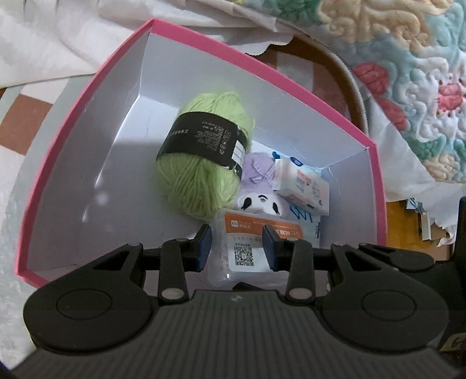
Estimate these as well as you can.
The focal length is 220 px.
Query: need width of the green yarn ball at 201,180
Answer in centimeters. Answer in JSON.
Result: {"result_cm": 7.1}
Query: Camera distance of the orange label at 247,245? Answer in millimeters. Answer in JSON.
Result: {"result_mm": 147}
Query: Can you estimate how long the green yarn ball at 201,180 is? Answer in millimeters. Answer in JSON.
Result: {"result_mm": 109}
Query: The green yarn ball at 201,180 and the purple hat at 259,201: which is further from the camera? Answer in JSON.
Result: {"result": "purple hat"}
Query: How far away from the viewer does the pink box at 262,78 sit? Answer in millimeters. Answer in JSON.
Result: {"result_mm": 184}
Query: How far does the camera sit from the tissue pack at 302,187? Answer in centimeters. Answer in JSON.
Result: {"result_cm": 22.8}
